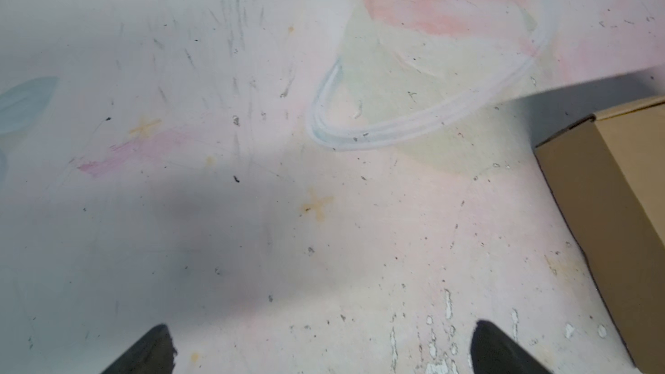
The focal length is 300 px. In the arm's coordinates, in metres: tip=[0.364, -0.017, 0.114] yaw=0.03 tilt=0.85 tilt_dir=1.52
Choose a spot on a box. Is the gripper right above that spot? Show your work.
Box: at (656, 169)
Where the gripper would land: (301, 312)
Offset right in the picture: about 0.213 m
Offset up in the picture: about 0.075 m
Picture right, in the arm's axes = (cos(yaw), sin(yaw)) = (cos(0.03), sin(0.03)) = (1.000, 0.030)
Picture up, in the arm's axes = (-sin(yaw), cos(yaw)) = (-0.030, 1.000)
Move = offset right * picture right + offset up * picture up = 0.213 * (1.000, 0.030) + 0.075 * (-0.030, 1.000) = (0.211, 0.081) m
New position = tip + move = (0.364, -0.017) + (0.211, 0.081) = (0.575, 0.064) m
Distance to move = sqrt(0.211^2 + 0.081^2) = 0.226 m
Lined up (within 0.02 m)? 0.226 >= 0.02, so no
